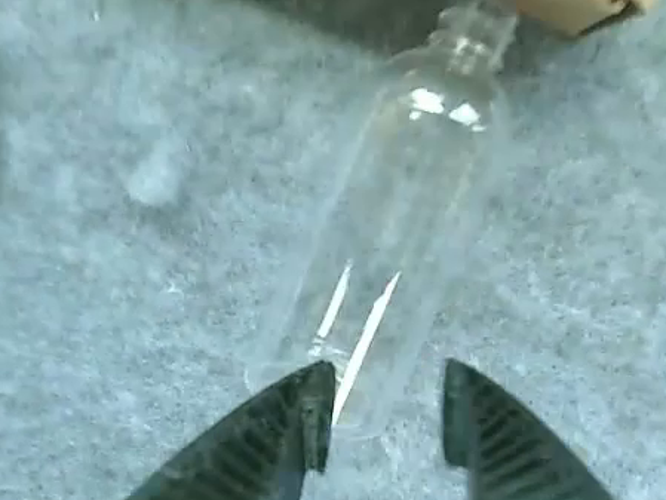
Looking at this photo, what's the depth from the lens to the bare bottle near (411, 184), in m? 0.192 m
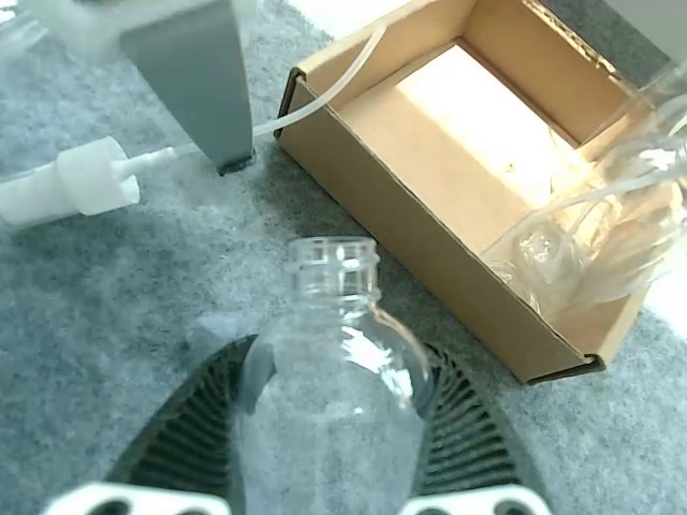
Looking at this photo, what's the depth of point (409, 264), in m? 0.200 m
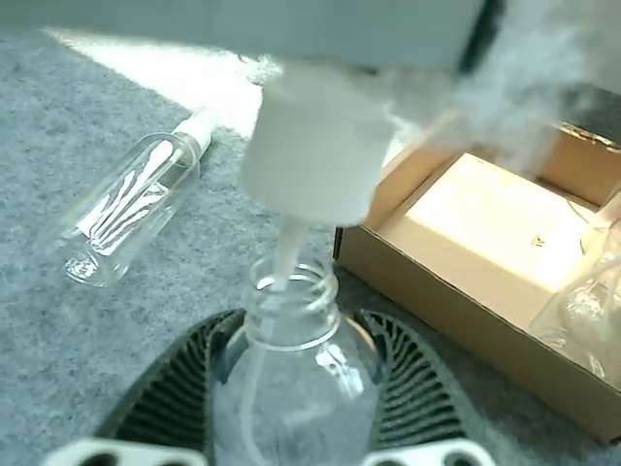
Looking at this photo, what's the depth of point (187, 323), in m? 0.213 m
